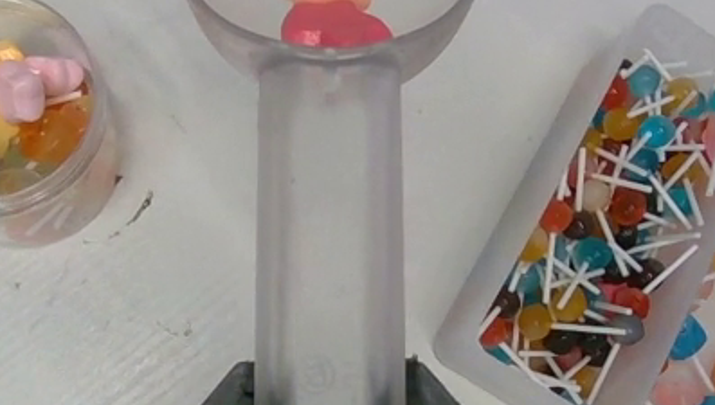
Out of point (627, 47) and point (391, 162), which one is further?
point (627, 47)

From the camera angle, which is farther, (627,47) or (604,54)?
(604,54)

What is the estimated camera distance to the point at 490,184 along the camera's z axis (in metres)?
0.362

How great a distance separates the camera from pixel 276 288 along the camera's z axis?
12.3 centimetres

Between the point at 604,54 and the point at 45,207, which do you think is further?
the point at 604,54

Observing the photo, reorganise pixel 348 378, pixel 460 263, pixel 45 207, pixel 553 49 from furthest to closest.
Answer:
1. pixel 553 49
2. pixel 460 263
3. pixel 45 207
4. pixel 348 378

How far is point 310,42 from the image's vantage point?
13.4 cm

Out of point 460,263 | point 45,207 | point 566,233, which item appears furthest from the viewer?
point 460,263

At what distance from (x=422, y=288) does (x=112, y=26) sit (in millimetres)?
179

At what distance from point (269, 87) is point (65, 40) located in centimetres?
19.3

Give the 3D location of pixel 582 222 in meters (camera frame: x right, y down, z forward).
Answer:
(0.093, 0.009, 0.326)

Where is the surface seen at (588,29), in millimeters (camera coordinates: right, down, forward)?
(112, -83, 392)

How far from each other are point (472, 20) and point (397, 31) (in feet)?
0.839

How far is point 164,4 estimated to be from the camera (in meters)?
0.357

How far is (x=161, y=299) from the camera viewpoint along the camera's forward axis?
322mm

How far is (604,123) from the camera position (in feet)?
1.130

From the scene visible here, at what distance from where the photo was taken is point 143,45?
0.350m

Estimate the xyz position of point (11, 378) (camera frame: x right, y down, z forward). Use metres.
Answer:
(-0.139, 0.071, 0.303)

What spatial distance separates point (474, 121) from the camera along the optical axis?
1.211 ft

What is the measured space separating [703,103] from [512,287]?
4.85 inches

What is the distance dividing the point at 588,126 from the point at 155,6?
0.194m

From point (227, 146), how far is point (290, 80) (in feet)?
0.712

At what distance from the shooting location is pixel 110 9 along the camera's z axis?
351mm
